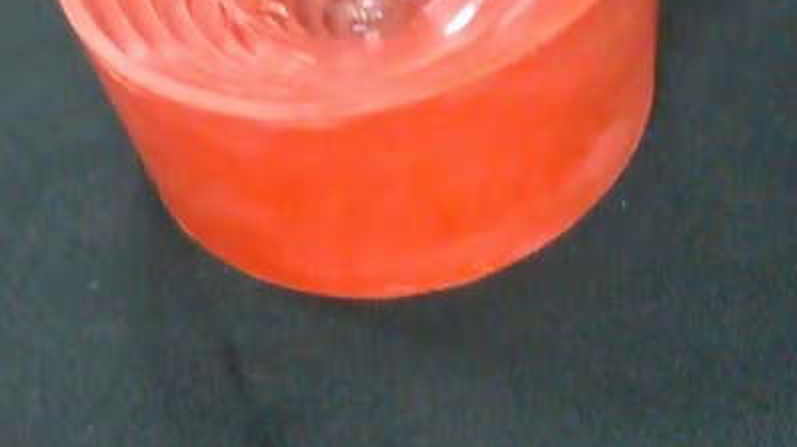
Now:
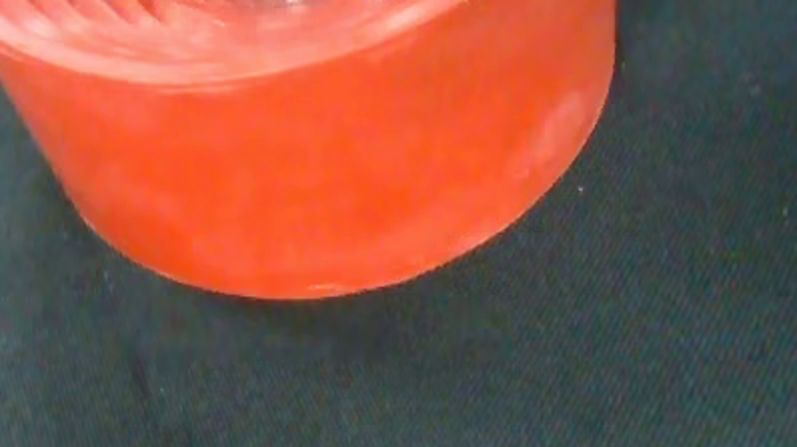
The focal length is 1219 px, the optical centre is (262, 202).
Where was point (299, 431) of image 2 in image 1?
[378, 413]
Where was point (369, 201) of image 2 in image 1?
[442, 214]
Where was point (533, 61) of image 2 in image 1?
[587, 95]
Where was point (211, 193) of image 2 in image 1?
[306, 207]
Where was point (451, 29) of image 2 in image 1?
[520, 71]
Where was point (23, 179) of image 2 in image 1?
[123, 188]
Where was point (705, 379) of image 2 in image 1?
[734, 371]
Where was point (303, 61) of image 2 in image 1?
[395, 99]
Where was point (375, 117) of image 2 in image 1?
[452, 144]
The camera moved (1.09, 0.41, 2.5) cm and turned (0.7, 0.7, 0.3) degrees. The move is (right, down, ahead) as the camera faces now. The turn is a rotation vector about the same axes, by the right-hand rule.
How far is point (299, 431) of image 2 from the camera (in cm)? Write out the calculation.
In image 1: (378, 413)
Lens distortion: small
Without the rotation = (378, 413) rotated by (-0.7, -0.7, -0.3) degrees = (364, 428)
Shift in x = 364 - 299 = 65 px
Pixels from centre = 364 - 262 = 102 px
Depth = (focal length * move right - pixels from centre * move ahead) / shift = (1219 * 1.09 - 102 * 2.5) / 65 = (1328.71 - 255) / 65 = 1073.71 / 65 = 16.5 cm
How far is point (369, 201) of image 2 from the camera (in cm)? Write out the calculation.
In image 1: (442, 214)
Lens distortion: small
Without the rotation = (442, 214) rotated by (-0.7, -0.7, -0.3) degrees = (427, 228)
Shift in x = 427 - 369 = 58 px
Pixels from centre = 427 - 262 = 165 px
Depth = (focal length * move right - pixels from centre * move ahead) / shift = (1219 * 1.09 - 165 * 2.5) / 58 = (1328.71 - 412.5) / 58 = 916.21 / 58 = 15.8 cm
